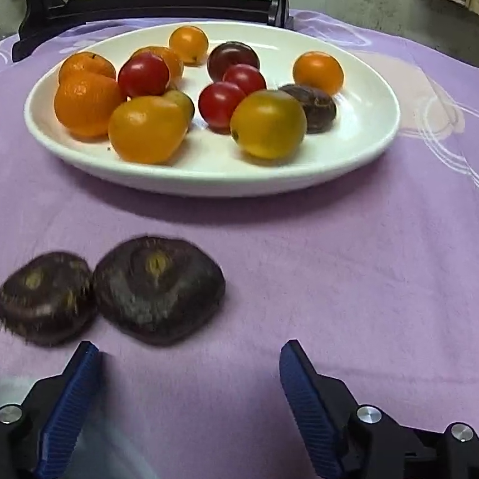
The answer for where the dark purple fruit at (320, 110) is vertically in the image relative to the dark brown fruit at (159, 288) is up.
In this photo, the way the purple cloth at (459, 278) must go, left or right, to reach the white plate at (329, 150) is left.
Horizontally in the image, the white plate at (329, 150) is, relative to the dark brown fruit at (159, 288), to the right.
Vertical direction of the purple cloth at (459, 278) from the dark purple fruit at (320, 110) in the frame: down
